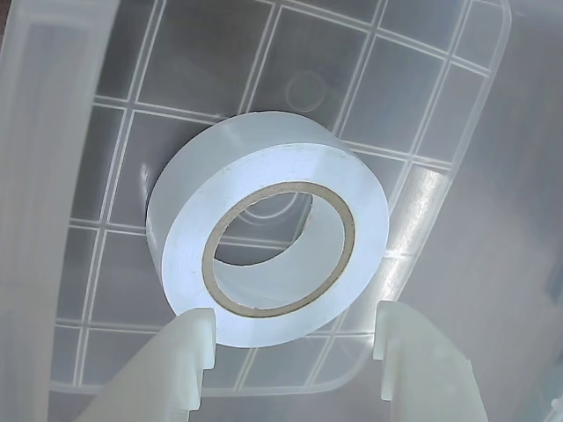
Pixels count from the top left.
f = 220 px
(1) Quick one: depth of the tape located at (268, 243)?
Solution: Around 21.6cm.
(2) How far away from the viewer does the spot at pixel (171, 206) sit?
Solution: 15.3cm or so.
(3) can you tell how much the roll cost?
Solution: No, the photo doesn't show its price.
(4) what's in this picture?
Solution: A roll of white tape sits in a clear plastic container with a grid-patterned bottom, with two pale gripper fingers reaching in from the lower edge.
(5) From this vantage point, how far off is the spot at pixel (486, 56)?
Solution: Somewhere near 20.9cm.
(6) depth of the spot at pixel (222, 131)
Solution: Approximately 16.3cm.
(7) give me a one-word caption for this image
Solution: Tape
